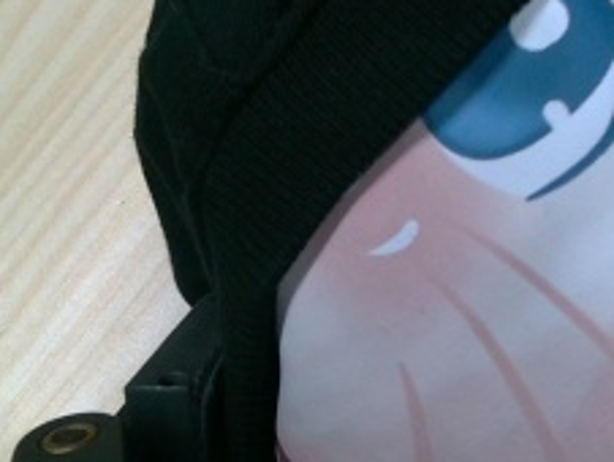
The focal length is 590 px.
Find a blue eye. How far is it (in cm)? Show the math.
Position in the image: (552, 82)
Edge pixels: (495, 42), (604, 147)
Size in the image = sqrt((604 - 495)^2 + (147 - 42)^2) = 151 px
True size ≈ 1.3 cm
Distance = focal length * true size / size in the image = 590 * 1.3 / 151 = 5.1 cm
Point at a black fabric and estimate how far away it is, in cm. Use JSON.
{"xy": [297, 61], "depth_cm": 5.4}
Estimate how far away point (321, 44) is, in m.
0.053
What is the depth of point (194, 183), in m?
0.059
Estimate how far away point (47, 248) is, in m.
0.158
